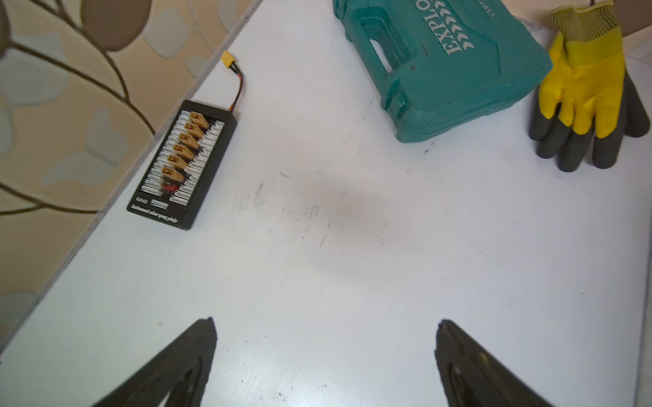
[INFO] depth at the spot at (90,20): 232 millimetres
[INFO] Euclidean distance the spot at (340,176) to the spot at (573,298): 280 millimetres
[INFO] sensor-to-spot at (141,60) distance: 286 millimetres
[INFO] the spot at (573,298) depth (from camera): 243 millimetres
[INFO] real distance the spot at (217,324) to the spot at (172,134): 211 millimetres
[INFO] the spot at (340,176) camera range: 280 millimetres
